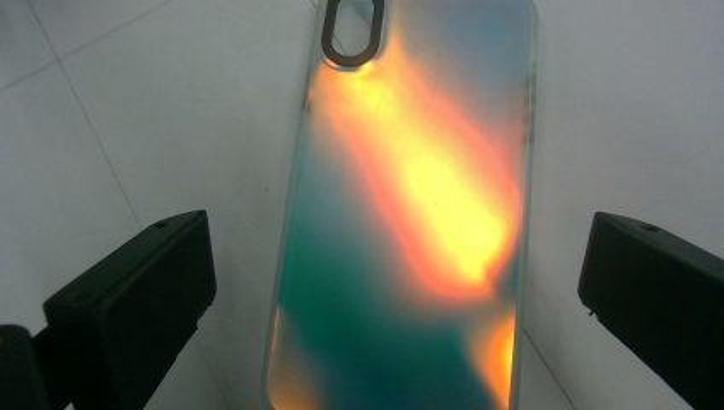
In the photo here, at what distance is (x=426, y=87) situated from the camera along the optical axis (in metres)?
0.129

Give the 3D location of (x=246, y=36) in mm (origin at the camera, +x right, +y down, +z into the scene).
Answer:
(-42, -61, 135)

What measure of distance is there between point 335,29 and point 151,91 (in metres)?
0.070

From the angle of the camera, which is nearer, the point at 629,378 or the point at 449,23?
the point at 629,378

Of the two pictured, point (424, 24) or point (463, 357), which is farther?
point (424, 24)

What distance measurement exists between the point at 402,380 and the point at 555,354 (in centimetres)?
4.8

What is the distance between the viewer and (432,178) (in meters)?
0.123

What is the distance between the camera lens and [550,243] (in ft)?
0.394

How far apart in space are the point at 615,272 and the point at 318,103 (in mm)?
99

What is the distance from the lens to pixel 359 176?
0.125 meters

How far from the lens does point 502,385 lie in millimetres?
112

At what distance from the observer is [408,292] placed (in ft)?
0.386

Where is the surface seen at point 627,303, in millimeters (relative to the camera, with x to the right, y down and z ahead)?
(55, 20, 75)

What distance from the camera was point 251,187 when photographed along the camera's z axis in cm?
12.6

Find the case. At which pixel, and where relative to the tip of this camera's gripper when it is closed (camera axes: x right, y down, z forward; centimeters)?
(410, 222), offset (0.7, -0.1, 0.9)

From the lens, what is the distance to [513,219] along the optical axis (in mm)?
121

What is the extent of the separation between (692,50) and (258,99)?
0.503 ft
